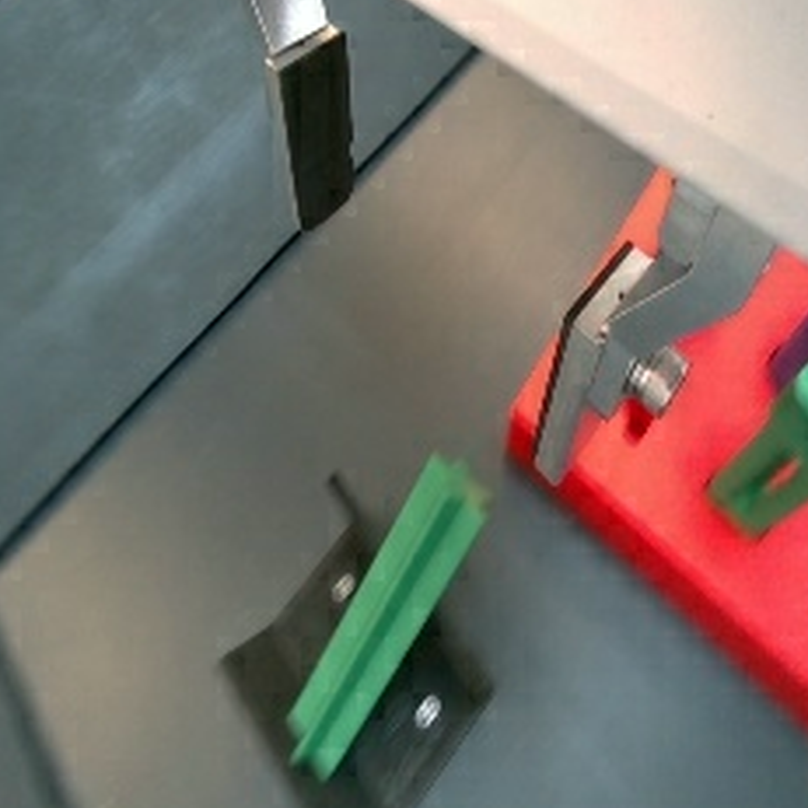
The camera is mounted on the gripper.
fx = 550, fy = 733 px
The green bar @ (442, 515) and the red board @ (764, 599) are 18 centimetres apart.
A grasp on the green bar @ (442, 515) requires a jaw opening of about 3 centimetres.
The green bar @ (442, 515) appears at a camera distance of 25 centimetres.
